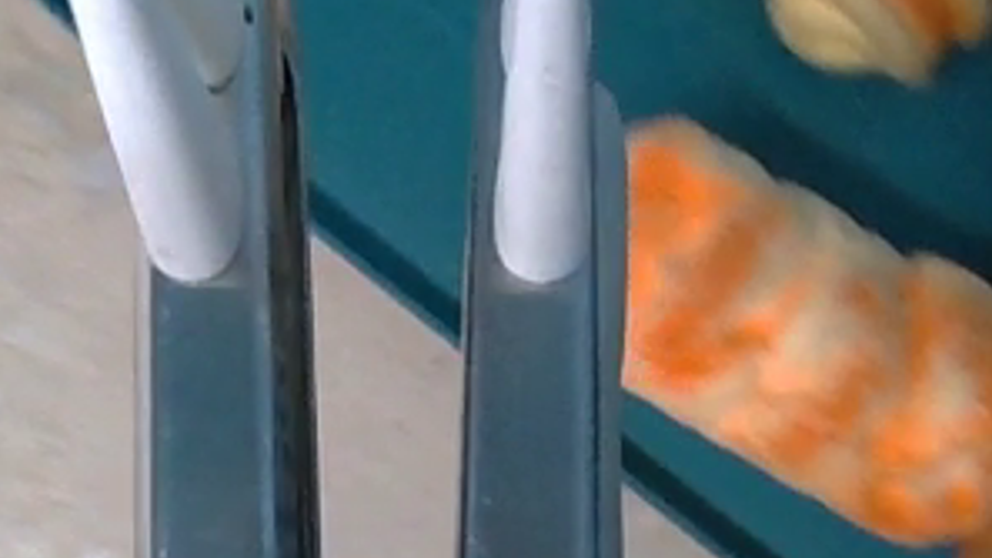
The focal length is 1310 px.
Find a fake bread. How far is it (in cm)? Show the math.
Location: (840, 325)
Edges: (749, 461), (871, 234)
Size in pixels = sqrt((871 - 749)^2 + (461 - 234)^2) = 258 px
True size: about 5.5 cm
Distance from the camera = focal length * true size / size in pixels = 1310 * 5.5 / 258 = 27.9 cm
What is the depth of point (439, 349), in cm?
32.6
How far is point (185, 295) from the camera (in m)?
0.08
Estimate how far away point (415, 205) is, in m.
0.33
